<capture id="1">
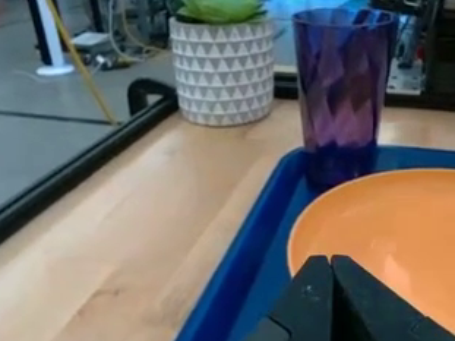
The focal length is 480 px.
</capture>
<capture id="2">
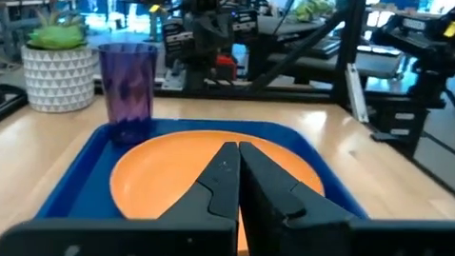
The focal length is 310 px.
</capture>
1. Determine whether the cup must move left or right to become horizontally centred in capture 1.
left
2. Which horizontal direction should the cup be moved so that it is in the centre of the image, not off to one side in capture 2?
right
